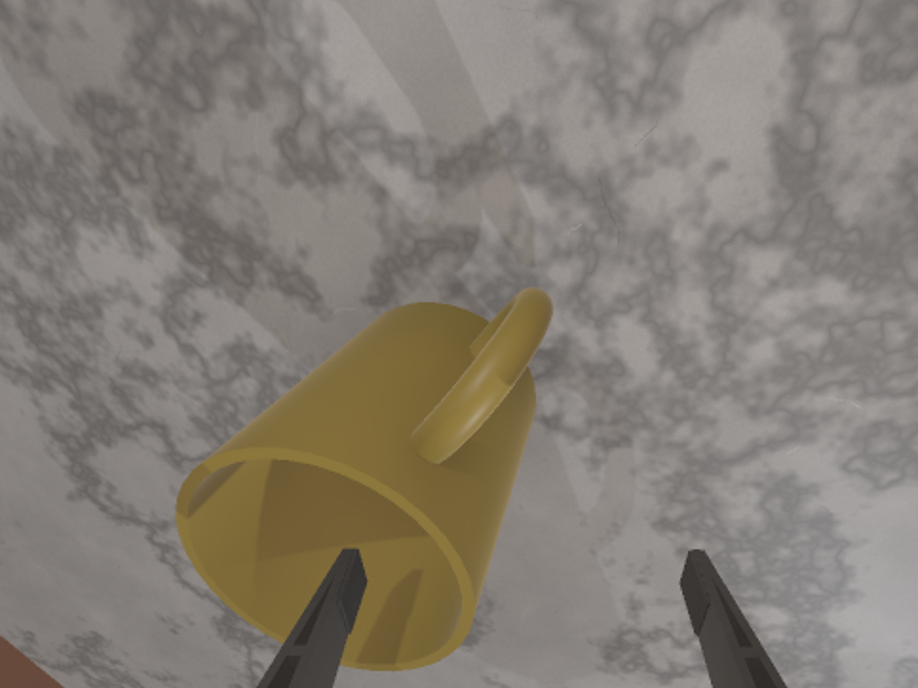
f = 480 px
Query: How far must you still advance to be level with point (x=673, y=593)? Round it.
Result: 5 cm.
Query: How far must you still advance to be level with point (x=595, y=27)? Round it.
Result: 7 cm.
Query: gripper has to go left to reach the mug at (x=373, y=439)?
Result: Yep.
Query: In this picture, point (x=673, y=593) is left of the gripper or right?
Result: Right.
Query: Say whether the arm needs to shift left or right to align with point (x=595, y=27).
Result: Right.
